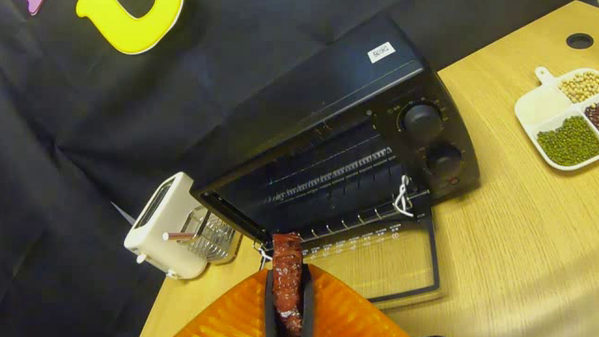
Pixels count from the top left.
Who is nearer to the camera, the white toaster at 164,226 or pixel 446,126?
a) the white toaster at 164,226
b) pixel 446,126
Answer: b
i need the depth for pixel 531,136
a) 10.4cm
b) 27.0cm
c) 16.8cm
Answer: b
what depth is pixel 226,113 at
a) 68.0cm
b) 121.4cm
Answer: a
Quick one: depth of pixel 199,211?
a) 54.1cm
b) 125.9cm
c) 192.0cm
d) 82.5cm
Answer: a
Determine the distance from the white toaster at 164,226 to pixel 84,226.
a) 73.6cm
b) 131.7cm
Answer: a
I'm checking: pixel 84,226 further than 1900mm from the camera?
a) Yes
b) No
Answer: b
